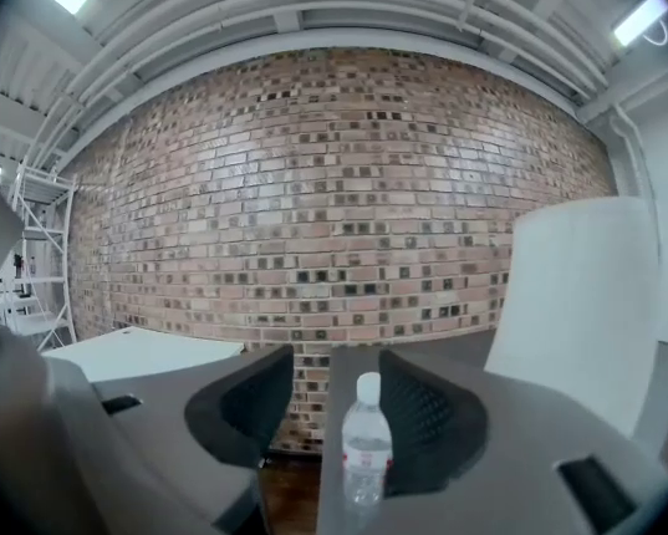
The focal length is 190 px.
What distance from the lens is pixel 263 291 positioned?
29.40 inches

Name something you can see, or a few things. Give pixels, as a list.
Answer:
- bottle (365,441)

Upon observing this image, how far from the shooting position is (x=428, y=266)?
725 mm

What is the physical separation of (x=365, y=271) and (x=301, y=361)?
18.31 inches

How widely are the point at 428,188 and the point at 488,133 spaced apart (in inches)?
22.19

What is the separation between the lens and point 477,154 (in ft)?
2.30

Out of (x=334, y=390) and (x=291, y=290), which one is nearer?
(x=334, y=390)

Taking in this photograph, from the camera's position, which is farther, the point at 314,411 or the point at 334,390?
the point at 314,411

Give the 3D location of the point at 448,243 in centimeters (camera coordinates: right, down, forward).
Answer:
(48.6, -9.9, 72.0)

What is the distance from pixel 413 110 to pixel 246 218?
3.105 feet

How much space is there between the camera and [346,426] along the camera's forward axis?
18.0 cm

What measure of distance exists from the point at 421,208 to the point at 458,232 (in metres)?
0.20

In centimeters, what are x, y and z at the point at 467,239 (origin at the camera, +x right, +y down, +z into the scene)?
(58.5, -11.8, 71.7)

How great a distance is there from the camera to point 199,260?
75.0 cm

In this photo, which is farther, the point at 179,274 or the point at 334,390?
the point at 179,274

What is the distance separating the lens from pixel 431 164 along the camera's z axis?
0.71 meters

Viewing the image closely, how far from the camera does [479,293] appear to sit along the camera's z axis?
723 millimetres

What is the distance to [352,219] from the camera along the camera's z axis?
0.73m
